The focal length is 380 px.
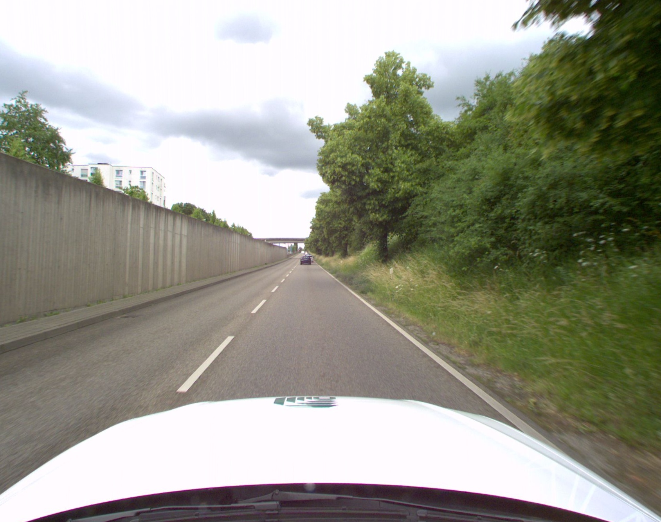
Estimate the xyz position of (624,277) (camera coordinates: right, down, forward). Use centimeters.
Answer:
(407, 22, 569)

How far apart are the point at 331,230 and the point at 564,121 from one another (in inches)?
1486

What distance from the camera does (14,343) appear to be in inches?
234

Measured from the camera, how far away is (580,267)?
288 inches

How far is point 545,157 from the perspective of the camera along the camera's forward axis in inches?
158

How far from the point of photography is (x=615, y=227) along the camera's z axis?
24.9 feet

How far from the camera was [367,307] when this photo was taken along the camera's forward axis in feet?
37.0

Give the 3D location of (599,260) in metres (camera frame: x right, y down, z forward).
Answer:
(4.55, -0.02, 6.91)

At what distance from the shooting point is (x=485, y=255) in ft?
32.1

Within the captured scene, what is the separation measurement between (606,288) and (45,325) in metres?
10.0

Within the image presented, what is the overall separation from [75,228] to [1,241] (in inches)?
92.8

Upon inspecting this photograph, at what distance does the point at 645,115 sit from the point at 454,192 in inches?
373

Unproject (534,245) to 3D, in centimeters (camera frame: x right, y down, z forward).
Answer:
(432, -34, 854)

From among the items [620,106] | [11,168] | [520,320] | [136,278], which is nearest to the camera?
[620,106]

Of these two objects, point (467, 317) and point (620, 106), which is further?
point (467, 317)

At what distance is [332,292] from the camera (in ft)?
52.3

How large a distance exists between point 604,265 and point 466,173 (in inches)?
232

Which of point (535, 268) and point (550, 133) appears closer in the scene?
point (550, 133)

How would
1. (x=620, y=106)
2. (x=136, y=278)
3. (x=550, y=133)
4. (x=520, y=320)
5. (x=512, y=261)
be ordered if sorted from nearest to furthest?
(x=620, y=106) → (x=550, y=133) → (x=520, y=320) → (x=512, y=261) → (x=136, y=278)

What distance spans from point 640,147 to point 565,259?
458 cm

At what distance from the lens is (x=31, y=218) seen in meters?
7.59

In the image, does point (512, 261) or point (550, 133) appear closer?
point (550, 133)

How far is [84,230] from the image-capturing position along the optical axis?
9601mm
